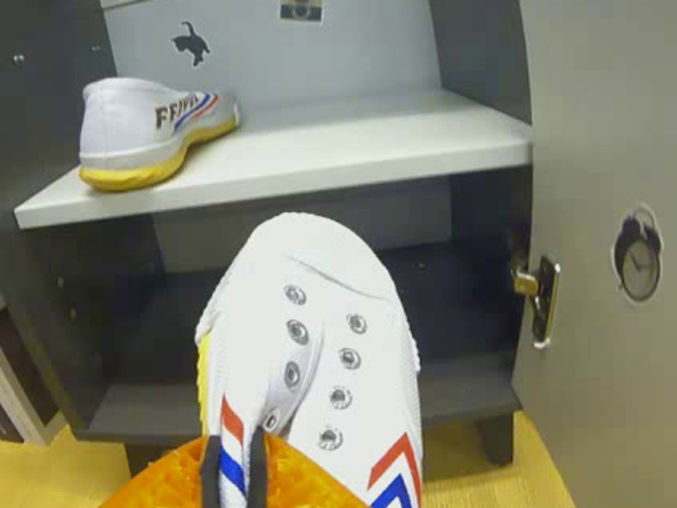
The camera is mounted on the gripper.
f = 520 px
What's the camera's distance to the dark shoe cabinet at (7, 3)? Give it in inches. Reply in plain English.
In camera coordinates, the dark shoe cabinet at (7, 3) has a depth of 11.0 in.
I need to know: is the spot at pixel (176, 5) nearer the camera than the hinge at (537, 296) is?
no
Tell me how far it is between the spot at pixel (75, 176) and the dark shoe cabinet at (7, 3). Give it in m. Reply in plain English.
The 3D distance between the spot at pixel (75, 176) and the dark shoe cabinet at (7, 3) comes to 0.162 m.
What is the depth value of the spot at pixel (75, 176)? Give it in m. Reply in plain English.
The z-distance from the camera to the spot at pixel (75, 176) is 0.336 m.
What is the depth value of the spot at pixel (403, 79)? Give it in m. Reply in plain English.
From the lens, the spot at pixel (403, 79) is about 0.511 m away.
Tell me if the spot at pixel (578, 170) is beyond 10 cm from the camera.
yes
